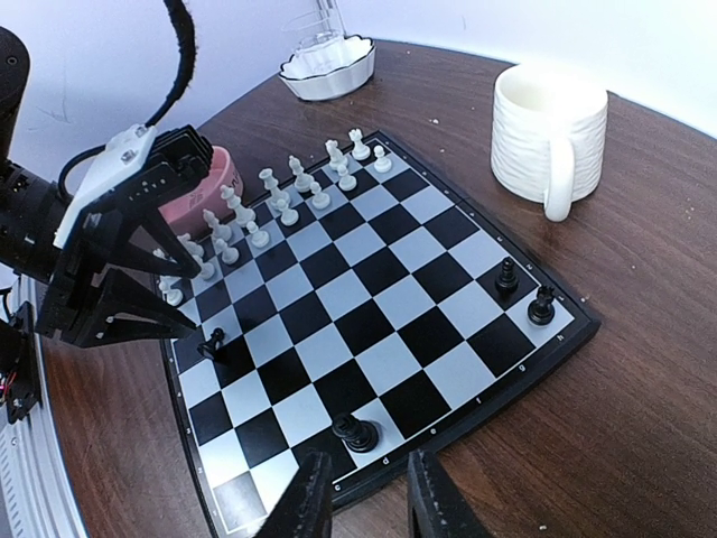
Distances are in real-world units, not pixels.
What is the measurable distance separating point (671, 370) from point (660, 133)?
0.266m

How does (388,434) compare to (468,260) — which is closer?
(388,434)

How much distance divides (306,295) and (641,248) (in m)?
0.262

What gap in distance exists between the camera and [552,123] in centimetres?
22.9

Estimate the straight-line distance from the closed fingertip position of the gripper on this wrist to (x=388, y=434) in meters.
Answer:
0.119

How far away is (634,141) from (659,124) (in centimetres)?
5.7

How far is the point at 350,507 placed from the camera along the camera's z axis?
0.631 ft

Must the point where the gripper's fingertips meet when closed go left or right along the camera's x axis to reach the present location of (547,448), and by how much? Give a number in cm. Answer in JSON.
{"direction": "right", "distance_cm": 10.5}

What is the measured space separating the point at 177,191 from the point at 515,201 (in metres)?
0.255

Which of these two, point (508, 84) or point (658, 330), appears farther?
point (508, 84)

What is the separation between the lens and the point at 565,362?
210 millimetres

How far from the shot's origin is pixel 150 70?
496 millimetres

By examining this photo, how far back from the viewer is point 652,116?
321mm

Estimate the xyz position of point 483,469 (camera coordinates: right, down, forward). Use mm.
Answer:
(69, 117, 191)

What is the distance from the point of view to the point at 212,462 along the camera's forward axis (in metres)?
0.215

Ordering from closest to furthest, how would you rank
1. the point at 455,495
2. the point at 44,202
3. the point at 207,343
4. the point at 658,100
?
1. the point at 455,495
2. the point at 44,202
3. the point at 207,343
4. the point at 658,100

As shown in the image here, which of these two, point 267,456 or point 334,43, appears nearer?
point 267,456

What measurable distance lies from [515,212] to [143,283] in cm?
36.3

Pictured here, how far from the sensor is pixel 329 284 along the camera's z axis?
277 mm

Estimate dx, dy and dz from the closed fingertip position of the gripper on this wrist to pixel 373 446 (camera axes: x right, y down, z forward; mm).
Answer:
(4, 48, 107)

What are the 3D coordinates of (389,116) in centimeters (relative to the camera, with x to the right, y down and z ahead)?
(3.0, -17.5, 42.1)

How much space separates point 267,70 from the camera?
0.647 m

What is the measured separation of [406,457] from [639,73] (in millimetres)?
477

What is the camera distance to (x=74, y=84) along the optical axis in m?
0.417

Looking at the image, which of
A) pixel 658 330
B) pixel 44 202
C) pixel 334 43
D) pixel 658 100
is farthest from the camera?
pixel 334 43

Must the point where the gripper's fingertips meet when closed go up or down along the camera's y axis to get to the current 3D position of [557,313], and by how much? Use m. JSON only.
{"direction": "up", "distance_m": 0.025}

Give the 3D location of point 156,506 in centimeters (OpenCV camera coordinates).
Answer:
(-15.6, 18.0, 21.6)
